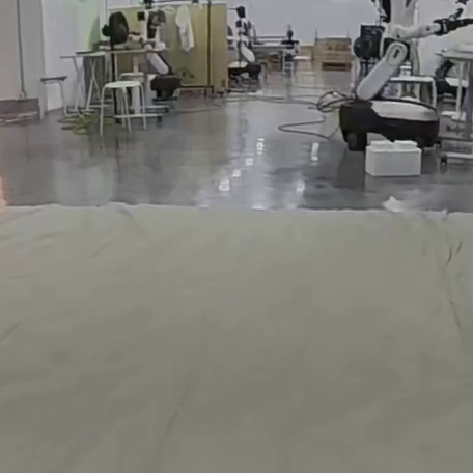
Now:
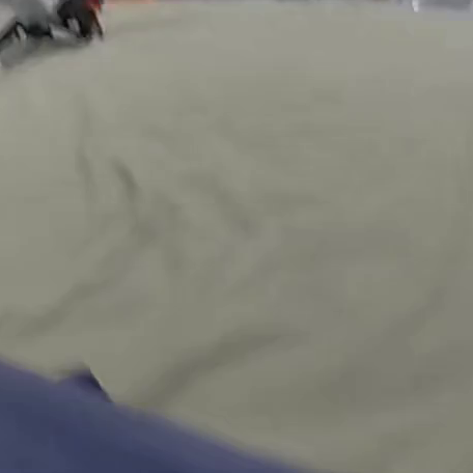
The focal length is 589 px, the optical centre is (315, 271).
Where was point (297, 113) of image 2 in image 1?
[18, 380]
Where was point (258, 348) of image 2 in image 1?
out of view
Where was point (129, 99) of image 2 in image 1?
out of view
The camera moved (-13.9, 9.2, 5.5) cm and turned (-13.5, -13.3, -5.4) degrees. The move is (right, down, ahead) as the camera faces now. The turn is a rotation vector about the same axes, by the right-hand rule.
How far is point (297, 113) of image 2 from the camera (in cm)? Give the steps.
Match in image 1: (18, 380)
Lens distortion: too large to triangulate
Depth by eye ≈ 49.9 cm
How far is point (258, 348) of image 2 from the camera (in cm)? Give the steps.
Match in image 1: out of view, so can't triangulate
Depth by eye ≈ 25.8 cm
